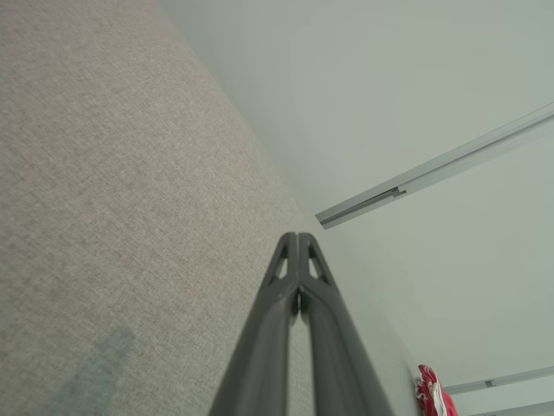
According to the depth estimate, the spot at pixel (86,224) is 6.3 in from the camera.
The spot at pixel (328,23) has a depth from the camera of 22.8 in.
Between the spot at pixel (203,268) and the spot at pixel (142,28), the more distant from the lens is the spot at pixel (142,28).
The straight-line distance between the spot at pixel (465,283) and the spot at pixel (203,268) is 37.8 in.
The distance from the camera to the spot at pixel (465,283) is 33.8 in.
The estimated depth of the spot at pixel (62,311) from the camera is 5.3 in.
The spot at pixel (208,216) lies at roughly 9.4 in from the camera.
